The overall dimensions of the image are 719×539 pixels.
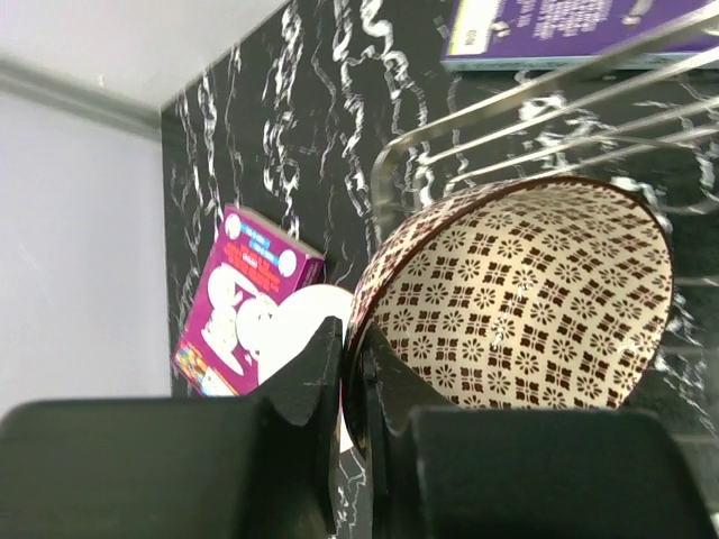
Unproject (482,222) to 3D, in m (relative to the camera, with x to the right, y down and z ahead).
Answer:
(0.043, -0.018, 0.155)

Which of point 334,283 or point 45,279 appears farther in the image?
point 45,279

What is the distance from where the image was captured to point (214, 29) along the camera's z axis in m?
0.505

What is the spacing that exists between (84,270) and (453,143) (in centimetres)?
45.9

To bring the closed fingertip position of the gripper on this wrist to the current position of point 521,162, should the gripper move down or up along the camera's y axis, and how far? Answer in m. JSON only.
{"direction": "up", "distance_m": 0.097}

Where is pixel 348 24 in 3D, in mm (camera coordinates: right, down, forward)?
(-12, -240, 419)

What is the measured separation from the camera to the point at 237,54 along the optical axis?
52.8 cm

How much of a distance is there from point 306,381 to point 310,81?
0.416 metres

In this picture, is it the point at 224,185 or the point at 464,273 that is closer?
the point at 464,273

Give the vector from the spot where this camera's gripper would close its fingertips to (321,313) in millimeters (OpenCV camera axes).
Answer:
(-26, 9, 159)

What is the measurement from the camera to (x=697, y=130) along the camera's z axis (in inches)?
9.57

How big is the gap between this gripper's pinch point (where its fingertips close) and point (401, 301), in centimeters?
2.3

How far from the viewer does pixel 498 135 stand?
0.317 meters

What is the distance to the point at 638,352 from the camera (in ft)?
0.505

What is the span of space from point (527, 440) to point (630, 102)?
0.993 ft

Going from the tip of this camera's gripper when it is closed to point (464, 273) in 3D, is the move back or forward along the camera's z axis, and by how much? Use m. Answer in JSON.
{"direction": "forward", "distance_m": 0.019}

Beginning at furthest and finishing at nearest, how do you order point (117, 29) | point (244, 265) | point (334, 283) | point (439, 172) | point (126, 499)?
point (117, 29) > point (244, 265) > point (334, 283) > point (439, 172) > point (126, 499)

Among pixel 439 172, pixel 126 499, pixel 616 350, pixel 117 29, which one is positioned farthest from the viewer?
pixel 117 29

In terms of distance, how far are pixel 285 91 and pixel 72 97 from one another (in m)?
0.296

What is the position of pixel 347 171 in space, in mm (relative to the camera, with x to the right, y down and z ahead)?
(-12, -94, 403)

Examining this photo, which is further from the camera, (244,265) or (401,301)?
(244,265)

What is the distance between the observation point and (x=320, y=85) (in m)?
0.435

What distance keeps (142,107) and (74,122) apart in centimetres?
9.4

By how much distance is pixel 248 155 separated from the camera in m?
0.497

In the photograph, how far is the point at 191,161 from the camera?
22.48 inches

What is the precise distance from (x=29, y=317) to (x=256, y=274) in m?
0.268

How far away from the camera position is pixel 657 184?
0.254m
